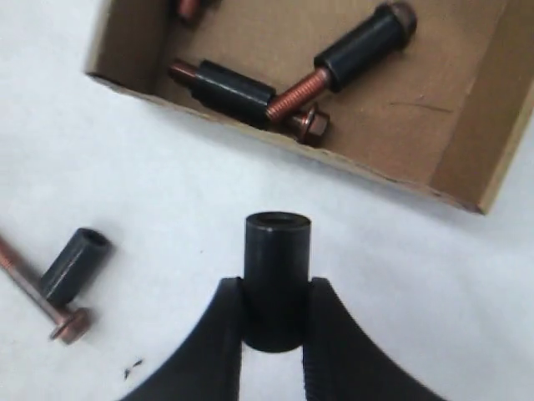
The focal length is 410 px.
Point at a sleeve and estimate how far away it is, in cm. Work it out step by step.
Pixel: (276, 246)
Endpoints: (272, 352), (277, 212)
Size in pixels = sqrt((277 - 272)**2 + (352 - 212)**2) = 140 px
Physical size ~ 3.7 cm
Distance from the camera = focal length * physical size / size in pixels = 410 * 3.7 / 140 = 10.8 cm
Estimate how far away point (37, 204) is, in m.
0.212
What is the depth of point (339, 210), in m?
0.211
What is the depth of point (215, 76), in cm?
18.7
